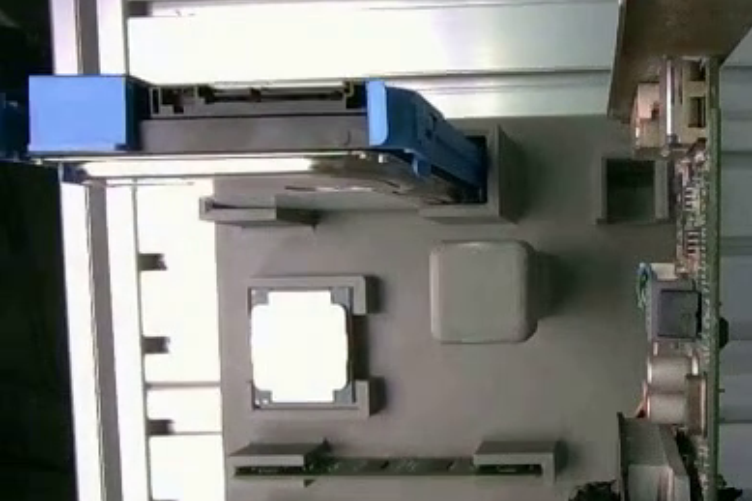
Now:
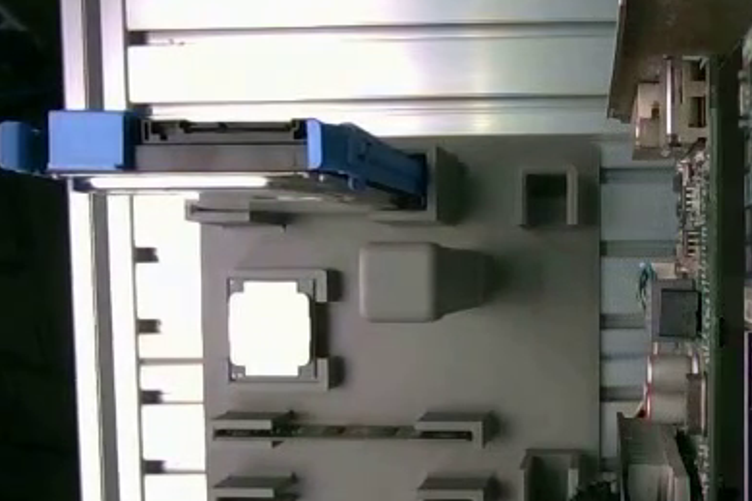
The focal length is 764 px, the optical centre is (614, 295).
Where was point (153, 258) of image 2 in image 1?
[160, 265]
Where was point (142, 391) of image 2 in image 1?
[149, 420]
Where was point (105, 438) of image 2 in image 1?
[107, 473]
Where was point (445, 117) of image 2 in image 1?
[500, 95]
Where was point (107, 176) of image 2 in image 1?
[106, 161]
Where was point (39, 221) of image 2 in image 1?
[35, 228]
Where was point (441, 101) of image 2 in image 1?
[496, 77]
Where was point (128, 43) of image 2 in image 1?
[128, 13]
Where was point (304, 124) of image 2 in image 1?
[362, 89]
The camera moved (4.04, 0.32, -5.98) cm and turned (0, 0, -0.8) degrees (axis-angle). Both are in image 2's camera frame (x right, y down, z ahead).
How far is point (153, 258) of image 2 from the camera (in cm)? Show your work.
Match in image 1: (160, 265)
Lens distortion: small
Corrected for the turn = (160, 265) rotated by (0, 0, 0.8) degrees = (160, 259)
Disparity in x = 160 - 153 = 7 px, too small to triangulate
Estimated depth ≈ 42.4 cm
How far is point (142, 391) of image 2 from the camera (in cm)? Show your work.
Match in image 1: (149, 420)
Lens distortion: small
Corrected for the turn = (149, 420) rotated by (0, 0, 0.8) degrees = (147, 413)
Disparity in y = 413 - 391 = 22 px
Pixels from centre = 413 - 295 = 118 px
Depth = (focal length · move down - pixels from centre · move ahead) / disparity = (764 · 0.32 - 118 · (-5.98)) / 22 = (244.48 - (-705.64)) / 22 = 950.12 / 22 = 43.2 cm
